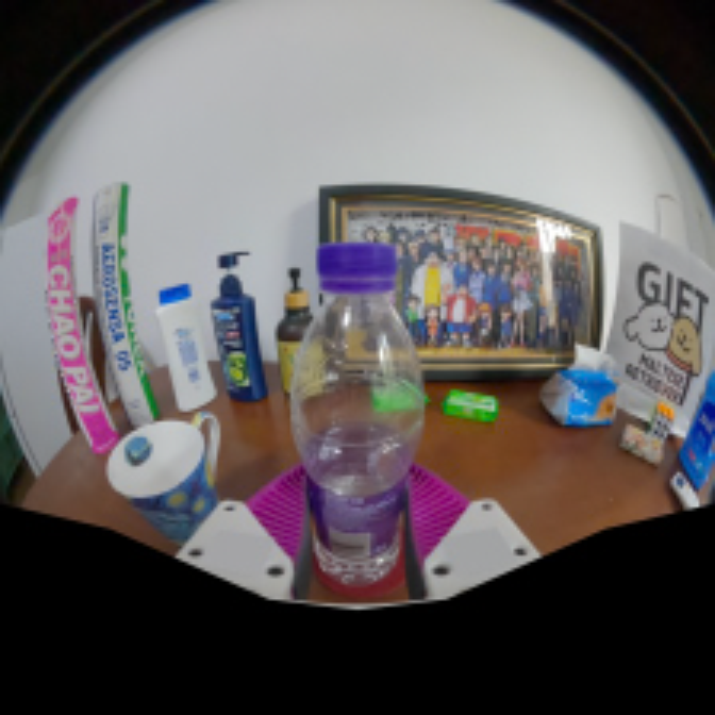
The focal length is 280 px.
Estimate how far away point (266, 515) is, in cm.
8.7
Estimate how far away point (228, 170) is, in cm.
44.1
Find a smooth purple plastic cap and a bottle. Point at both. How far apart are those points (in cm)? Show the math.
Smooth purple plastic cap: at (359, 269), depth ~ 8.7 cm
Bottle: at (359, 432), depth ~ 9.0 cm
Difference across the image ~ 5.3 cm
Depth difference = 9.0 - 8.7 = 0.3 cm
Straight-line distance = sqrt(difference across the image**2 + depth difference**2) = sqrt(5.3**2 + 0.3**2) = 5.3 cm
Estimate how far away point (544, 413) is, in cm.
37.9
